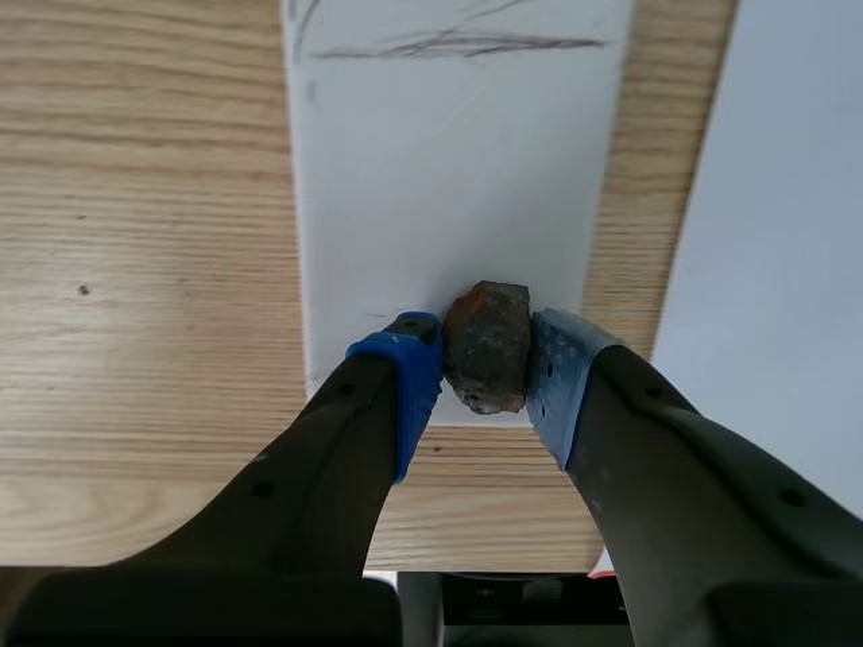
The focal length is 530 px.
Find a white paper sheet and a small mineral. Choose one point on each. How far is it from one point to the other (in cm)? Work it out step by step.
White paper sheet: pixel (759, 343), depth ≈ 13.3 cm
Small mineral: pixel (487, 322), depth ≈ 12.2 cm
Difference in the image plane ≈ 7.0 cm
Depth difference = 13.3 − 12.2 = 1.1 cm
Distance = √(difference in the image plane² + depth difference²) = √(7.0² + 1.1²) = 7.1 cm
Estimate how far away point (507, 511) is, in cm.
15.7
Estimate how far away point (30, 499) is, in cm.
15.0
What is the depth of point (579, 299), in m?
0.12
